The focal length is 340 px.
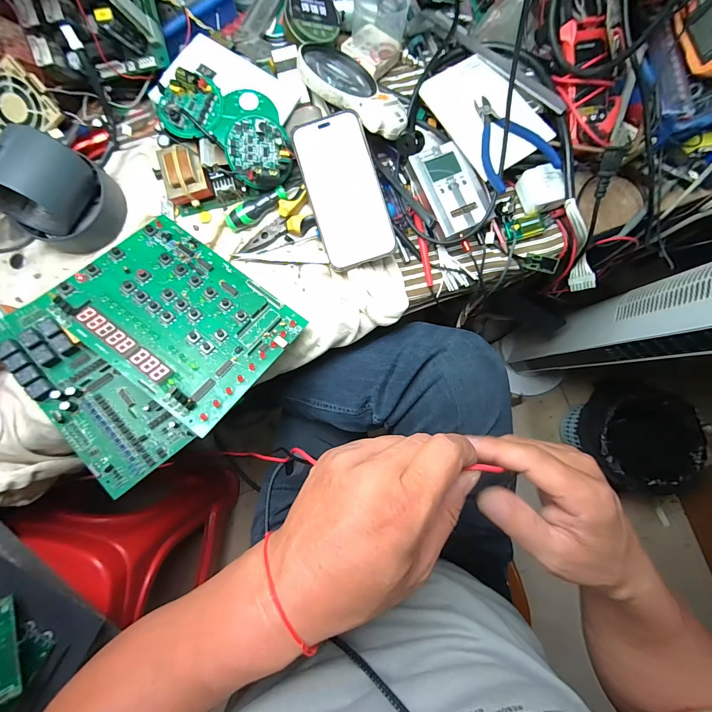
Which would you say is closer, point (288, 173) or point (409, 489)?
point (409, 489)

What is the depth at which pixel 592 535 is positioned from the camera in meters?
0.210

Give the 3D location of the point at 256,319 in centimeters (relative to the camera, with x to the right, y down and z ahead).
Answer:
(-10.8, -4.0, 37.1)

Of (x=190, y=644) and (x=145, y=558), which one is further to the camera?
(x=145, y=558)

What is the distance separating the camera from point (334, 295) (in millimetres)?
396

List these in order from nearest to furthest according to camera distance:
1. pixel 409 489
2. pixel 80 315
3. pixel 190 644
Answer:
pixel 409 489, pixel 190 644, pixel 80 315

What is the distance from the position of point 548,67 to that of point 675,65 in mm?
135

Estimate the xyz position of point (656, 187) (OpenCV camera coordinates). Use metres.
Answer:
(0.364, -0.204, 0.410)

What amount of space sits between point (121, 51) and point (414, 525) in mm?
553

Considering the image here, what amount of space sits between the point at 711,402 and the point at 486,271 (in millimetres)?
1157

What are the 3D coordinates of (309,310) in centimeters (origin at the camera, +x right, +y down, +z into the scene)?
(-5.5, -5.3, 40.0)

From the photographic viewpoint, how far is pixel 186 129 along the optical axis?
0.372 metres

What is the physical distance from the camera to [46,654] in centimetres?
47.3

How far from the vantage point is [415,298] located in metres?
0.420

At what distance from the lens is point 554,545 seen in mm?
216

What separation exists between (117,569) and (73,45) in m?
0.729

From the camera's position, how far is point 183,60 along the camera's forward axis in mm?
373

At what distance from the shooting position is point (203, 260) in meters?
0.382

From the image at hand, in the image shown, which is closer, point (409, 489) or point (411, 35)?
point (409, 489)

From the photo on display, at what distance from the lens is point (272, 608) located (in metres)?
0.176

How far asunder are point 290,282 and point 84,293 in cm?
20.7

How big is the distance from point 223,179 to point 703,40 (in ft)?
1.749

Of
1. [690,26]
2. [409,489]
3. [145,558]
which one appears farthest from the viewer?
[145,558]
